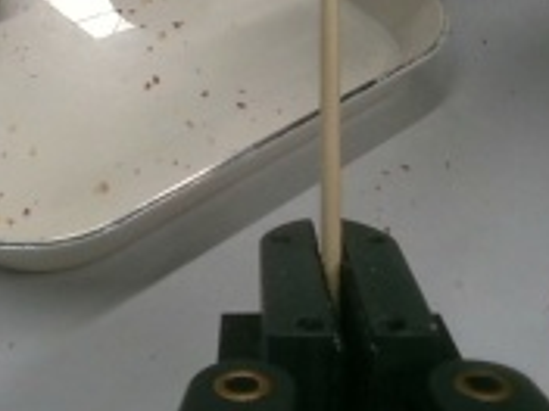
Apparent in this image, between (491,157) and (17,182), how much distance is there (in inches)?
4.73

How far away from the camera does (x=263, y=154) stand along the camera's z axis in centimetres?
15.2

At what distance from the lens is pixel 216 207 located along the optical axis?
158 mm

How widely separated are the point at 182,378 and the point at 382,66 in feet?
0.36

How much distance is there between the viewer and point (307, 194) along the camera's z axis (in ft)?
0.54

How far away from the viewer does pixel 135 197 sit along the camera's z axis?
6.00 inches

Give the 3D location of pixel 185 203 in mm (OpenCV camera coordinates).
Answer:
(-19, 0, 145)

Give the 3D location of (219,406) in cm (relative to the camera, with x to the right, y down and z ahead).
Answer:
(-0.5, 2.0, 6.6)

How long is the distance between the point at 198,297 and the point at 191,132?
0.150 feet

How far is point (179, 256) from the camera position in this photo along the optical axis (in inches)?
5.83

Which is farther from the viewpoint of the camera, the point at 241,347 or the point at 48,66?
the point at 48,66

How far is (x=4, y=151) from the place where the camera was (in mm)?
156

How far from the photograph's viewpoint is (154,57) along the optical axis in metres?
0.18

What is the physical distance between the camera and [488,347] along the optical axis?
0.14m

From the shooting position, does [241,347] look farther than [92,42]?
No

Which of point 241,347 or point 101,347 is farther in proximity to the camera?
point 101,347

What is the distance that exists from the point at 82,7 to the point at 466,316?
13.3 cm

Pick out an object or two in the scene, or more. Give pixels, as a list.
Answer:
- thin wooden skewer (329, 70)
